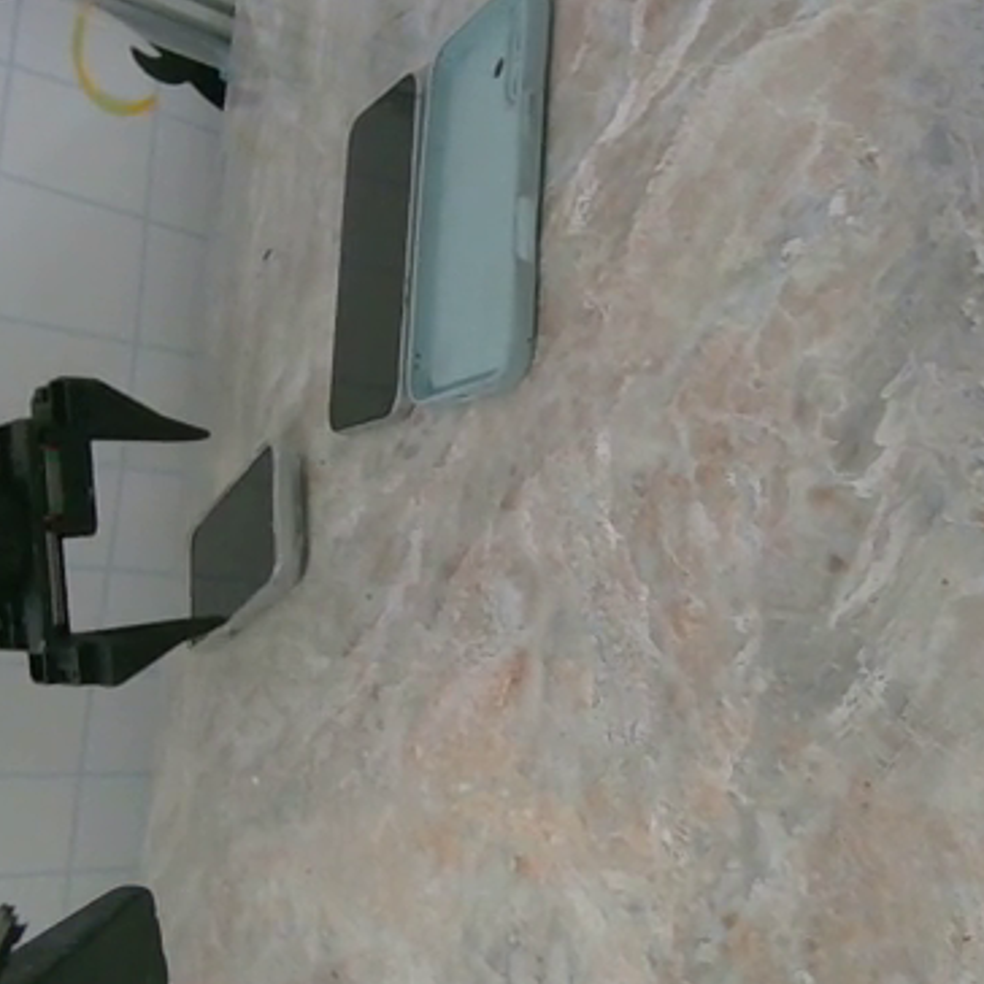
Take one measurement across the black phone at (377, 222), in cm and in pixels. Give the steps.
Physical size ~ 14.5 cm
Opposite edges: (364, 424), (386, 93)
Size in pixels = sqrt((386 - 364)**2 + (424 - 93)**2) = 332 px
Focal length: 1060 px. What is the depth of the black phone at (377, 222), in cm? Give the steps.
Depth = focal length * physical size / size in pixels = 1060 * 14.5 / 332 = 46.3 cm
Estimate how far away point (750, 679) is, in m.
0.27
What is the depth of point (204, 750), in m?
0.59
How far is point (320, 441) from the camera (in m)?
0.50
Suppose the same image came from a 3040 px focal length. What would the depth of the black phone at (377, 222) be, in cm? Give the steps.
Depth = focal length * physical size / size in pixels = 3040 * 14.5 / 332 = 132.8 cm
